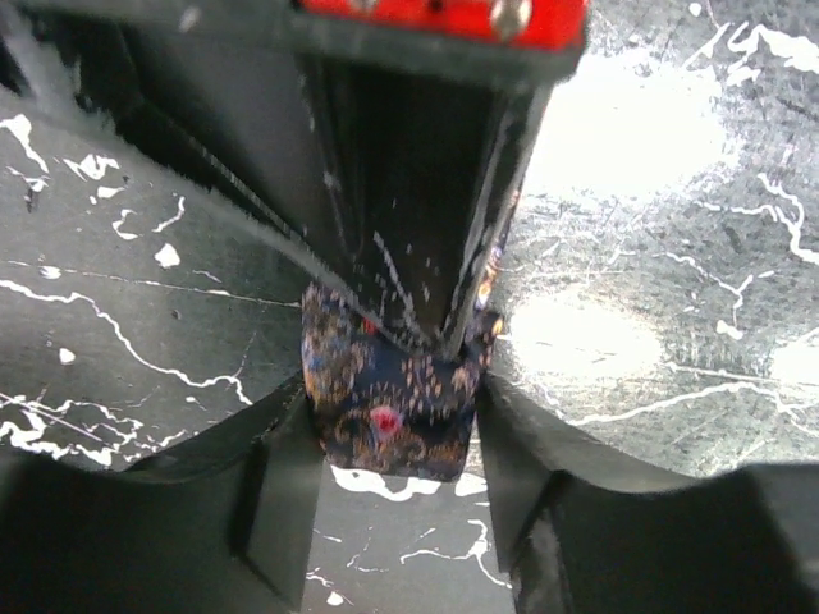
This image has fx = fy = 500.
fingertips to the patterned fabric at x=393, y=412	33 millimetres
